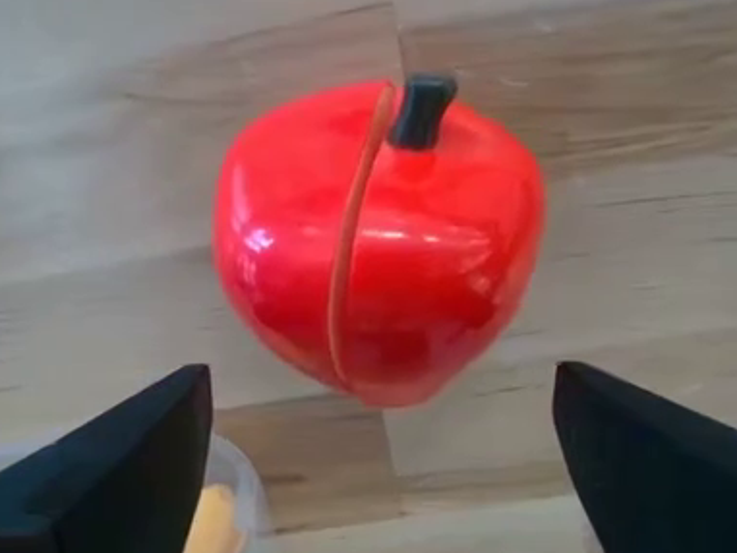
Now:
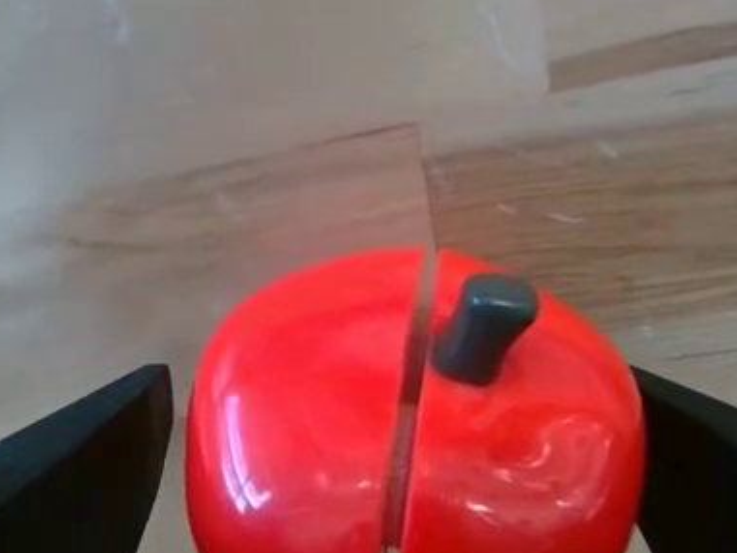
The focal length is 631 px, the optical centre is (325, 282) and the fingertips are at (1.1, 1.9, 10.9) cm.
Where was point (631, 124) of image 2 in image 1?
[562, 4]
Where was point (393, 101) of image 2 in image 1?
out of view
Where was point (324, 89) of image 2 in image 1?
out of view
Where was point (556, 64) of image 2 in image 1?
out of view
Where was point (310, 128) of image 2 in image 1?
[311, 6]
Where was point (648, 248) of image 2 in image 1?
[580, 109]
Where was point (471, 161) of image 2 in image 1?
[435, 33]
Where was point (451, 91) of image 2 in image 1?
out of view
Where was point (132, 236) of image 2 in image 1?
[174, 92]
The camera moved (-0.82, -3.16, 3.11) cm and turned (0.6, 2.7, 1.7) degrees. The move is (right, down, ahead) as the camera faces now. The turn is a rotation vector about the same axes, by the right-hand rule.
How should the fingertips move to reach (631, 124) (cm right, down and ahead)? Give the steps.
In image 1: (562, 4)
Lens distortion: small
With the camera's turn undone = (562, 4) rotated by (-0.6, -2.7, -1.7) degrees = (520, 10)
Disparity in y = 10 - 124 = -114 px
Pixels from centre = 10 - 282 = -272 px
Depth = (focal length * move down - pixels from centre * move ahead) / disparity = (631 * (-3.16) - (-272) * 3.11) / (-114) = (-1993.96 - (-845.92)) / (-114) = -1148.04 / (-114) = 10.1 cm
Right of the camera = (x - centre x) * depth / focal length = (631 - 325) * 10.1 / 631 = 4.9 cm
Down from the camera = (y - centre y) * depth / focal length = (124 - 282) * 10.1 / 631 = -2.5 cm
From the fingertips = (right, down, depth) - fingertips = (4.9, -2.5, 10.1) - (1.1, 1.9, 10.9) = (3.8, -4.4, -0.8) cm
Is that point where the fingertips would close? no
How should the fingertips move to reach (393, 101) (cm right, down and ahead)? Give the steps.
In image 1: out of view, so can't triangulate
Depth by eye: about 9.8 cm
Right of the camera = (x - centre x) * depth / focal length = (393 - 325) * 9.8 / 631 = 1.1 cm
Down from the camera = (y - centre y) * depth / focal length = (101 - 282) * 9.8 / 631 = -2.8 cm
From the fingertips = (right, down, depth) - fingertips = (1.1, -2.8, 9.8) - (1.1, 1.9, 10.9) = (0.0, -4.7, -1.1) cm
Is that point where the fingertips would close? no
